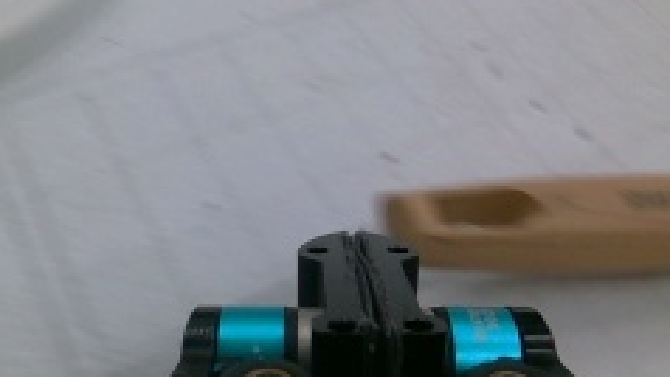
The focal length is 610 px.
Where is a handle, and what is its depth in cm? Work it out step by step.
Pixel: (626, 218)
Edge pixels: (624, 175), (624, 274)
Size in pixels = 274 - 175 = 99 px
Physical size ≈ 2.2 cm
Distance = focal length * physical size / size in pixels = 610 * 2.2 / 99 = 13.6 cm
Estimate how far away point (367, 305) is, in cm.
8.3
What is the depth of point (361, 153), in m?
0.157
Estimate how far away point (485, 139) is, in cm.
16.5
